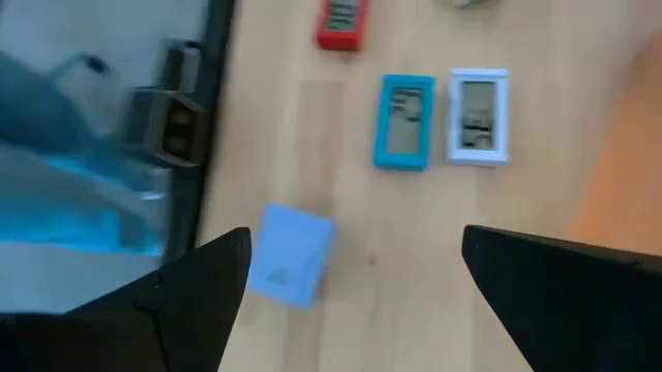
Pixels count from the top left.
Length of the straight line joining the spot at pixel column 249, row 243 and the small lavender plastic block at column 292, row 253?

Approximately 4 inches

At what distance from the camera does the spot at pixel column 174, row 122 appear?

Approximately 9 inches

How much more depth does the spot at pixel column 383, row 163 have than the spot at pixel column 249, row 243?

Approximately 4 inches

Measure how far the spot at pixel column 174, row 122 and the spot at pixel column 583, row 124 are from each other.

Approximately 11 inches

